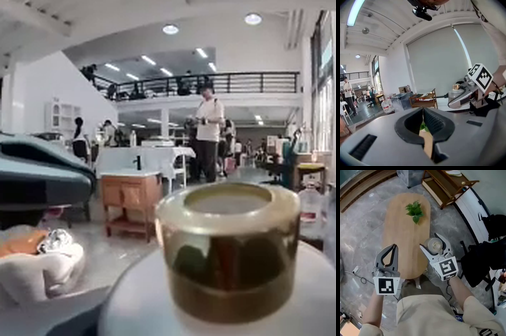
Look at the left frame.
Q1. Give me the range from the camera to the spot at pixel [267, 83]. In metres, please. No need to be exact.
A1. The depth is 5.74 metres.

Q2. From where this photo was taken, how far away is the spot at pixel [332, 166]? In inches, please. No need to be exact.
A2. It's about 110 inches away.

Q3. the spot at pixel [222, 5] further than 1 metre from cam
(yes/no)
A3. yes

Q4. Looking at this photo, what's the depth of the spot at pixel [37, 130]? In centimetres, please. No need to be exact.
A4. I'd say 529 centimetres.

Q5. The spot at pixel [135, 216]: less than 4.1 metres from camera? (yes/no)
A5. yes

